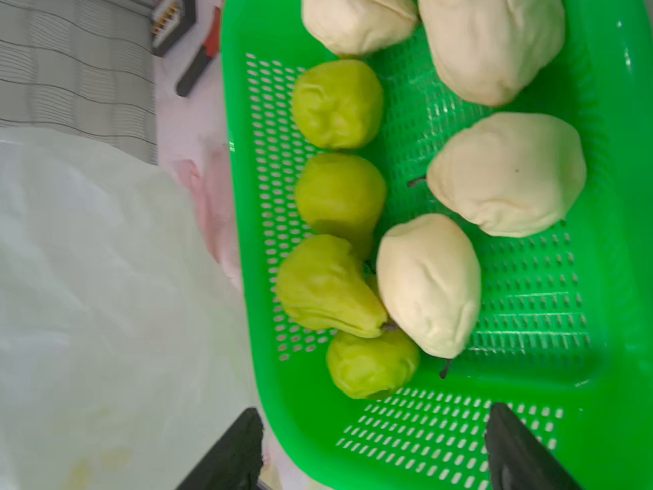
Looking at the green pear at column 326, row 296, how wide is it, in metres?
0.062 metres
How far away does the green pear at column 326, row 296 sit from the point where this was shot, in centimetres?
22.3 centimetres
